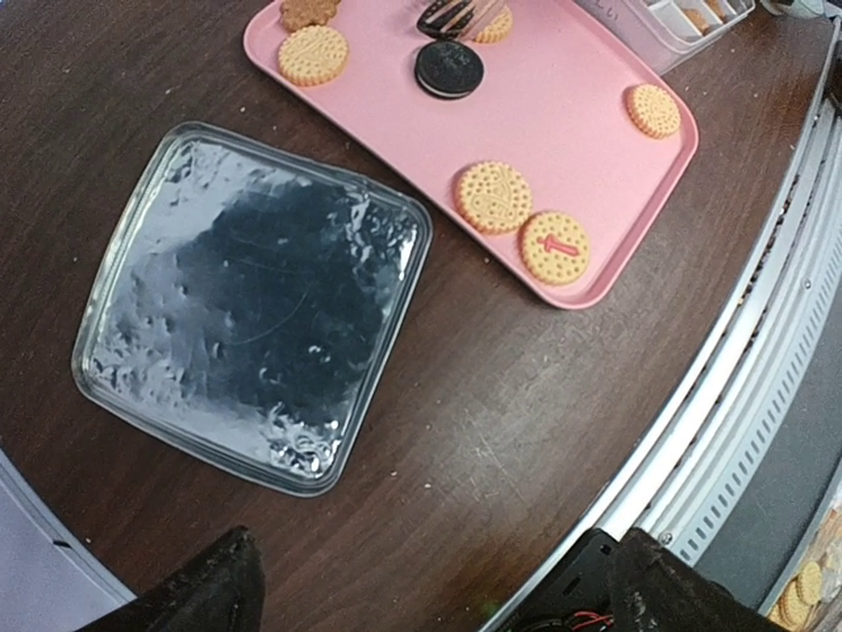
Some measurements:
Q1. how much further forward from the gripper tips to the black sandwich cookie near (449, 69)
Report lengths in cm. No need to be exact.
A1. I'd say 24 centimeters.

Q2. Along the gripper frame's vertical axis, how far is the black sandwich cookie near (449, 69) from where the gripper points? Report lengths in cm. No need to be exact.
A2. You'd move 14 centimeters up.

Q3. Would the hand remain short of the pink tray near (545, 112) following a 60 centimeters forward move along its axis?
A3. no

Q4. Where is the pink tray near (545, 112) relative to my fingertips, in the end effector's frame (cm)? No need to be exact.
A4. In the end effector's own frame, reaching the pink tray near (545, 112) takes a move of 8 centimeters to the right, 11 centimeters up and 26 centimeters forward.

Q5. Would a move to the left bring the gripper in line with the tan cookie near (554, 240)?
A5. no

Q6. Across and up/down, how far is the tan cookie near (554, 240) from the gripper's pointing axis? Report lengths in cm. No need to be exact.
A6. It's 7 centimeters to the right and 3 centimeters up in the gripper's frame.

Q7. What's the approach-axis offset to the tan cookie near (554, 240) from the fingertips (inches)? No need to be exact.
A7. It's 8 inches.

